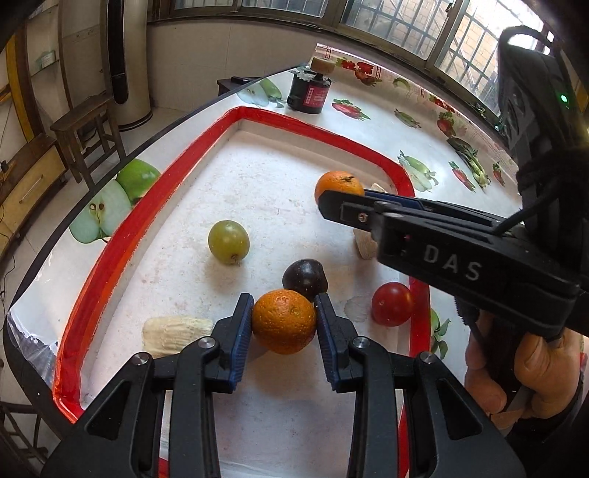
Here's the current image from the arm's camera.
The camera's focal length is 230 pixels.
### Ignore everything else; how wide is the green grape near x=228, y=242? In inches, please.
1

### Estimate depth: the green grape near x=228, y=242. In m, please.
0.13

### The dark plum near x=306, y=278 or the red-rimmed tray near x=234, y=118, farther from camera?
red-rimmed tray

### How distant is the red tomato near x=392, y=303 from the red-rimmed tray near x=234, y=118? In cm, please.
23

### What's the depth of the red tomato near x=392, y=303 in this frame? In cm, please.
13

